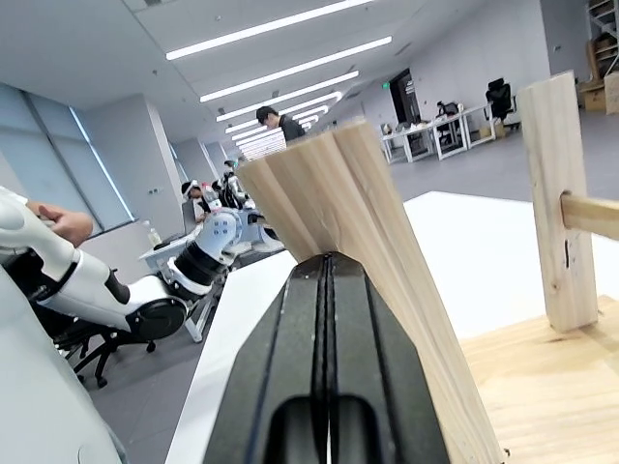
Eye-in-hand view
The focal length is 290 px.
> Could you tell me how far apart pixel (303, 222) and pixel (583, 394) really are? Give it in cm.
27.5 centimeters
> Depth check: is pixel (197, 413) in front of pixel (201, 373) from the camera's point of view? (yes/no)
yes
> How far is pixel (583, 394) from where the picture was taken? Give it in cm.
22.7 centimeters
> Measure pixel (252, 161) to pixel (128, 330), straight line. Give it in cm.
41.6 centimeters
> Depth comparison between pixel (303, 222) and pixel (128, 330): which is farther?
pixel (128, 330)
> Estimate the camera's range to pixel (366, 140). Give it in cm.
10.1 centimeters
> the depth at pixel (252, 161)? Give it in cm.
9.9 centimeters
